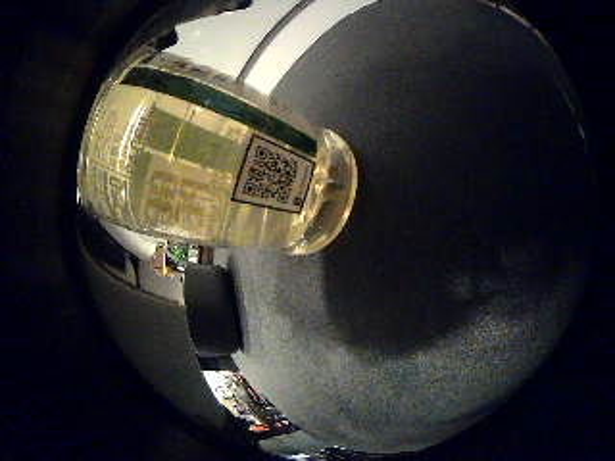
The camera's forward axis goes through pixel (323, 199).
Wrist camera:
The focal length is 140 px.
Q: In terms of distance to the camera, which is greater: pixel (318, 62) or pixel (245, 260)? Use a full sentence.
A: Between pixel (318, 62) and pixel (245, 260), the greater distance from the camera belongs to pixel (318, 62).
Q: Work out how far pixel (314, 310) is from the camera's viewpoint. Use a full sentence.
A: Pixel (314, 310) lies at roughly 3 in from the camera.
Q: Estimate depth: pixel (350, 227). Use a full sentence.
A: Pixel (350, 227) sits 3 in from the camera.
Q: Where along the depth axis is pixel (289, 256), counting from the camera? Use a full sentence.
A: The camera sees pixel (289, 256) at a depth of 4 in.
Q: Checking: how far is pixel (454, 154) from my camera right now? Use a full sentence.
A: The depth at pixel (454, 154) is 2 in.
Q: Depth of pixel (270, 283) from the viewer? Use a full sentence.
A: In this image, the depth of pixel (270, 283) is roughly 4 in.
